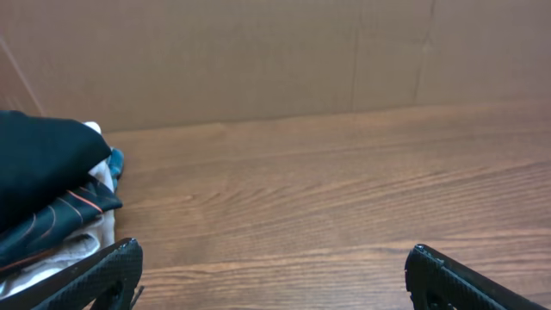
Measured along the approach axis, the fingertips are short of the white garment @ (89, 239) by 134 mm.
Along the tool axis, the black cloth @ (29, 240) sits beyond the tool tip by 103 mm.
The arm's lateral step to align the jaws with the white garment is 181 mm left.
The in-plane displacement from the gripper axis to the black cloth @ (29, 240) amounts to 203 mm left and 91 mm down.
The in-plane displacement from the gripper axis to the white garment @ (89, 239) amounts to 181 mm left and 119 mm down.
